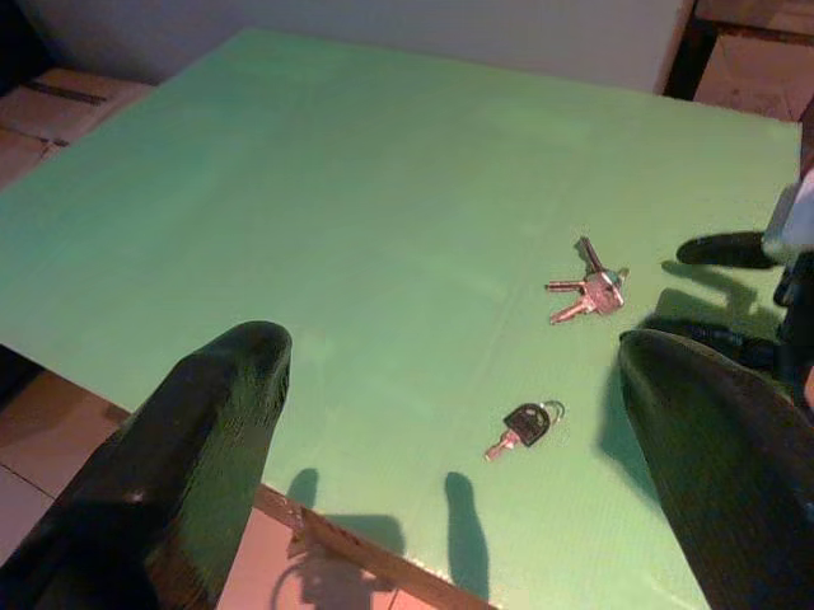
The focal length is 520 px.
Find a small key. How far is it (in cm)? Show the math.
Position in the image: (529, 420)
Endpoints: (508, 414), (534, 443)
Size in the image = sqrt((534 - 508)^2 + (443 - 414)^2) = 39 px
Actual size: about 2.0 cm
Depth = focal length * actual size / size in the image = 520 * 2.0 / 39 = 26.7 cm
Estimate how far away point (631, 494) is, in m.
0.262
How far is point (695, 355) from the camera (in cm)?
8.3
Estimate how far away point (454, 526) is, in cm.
25.9
